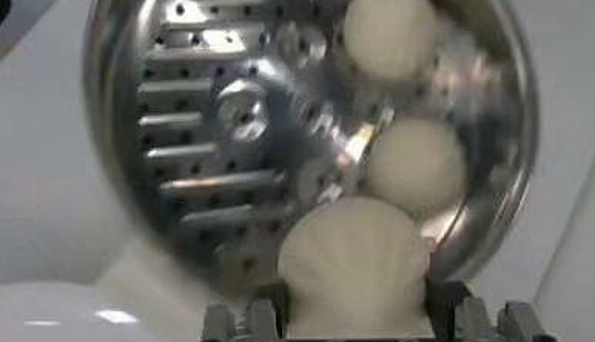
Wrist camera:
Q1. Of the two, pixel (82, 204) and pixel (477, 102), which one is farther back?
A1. Pixel (82, 204)

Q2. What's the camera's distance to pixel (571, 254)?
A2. Approx. 22.2in

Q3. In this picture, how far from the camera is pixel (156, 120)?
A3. Approx. 14.0in

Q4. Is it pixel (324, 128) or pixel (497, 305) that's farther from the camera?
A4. Pixel (497, 305)

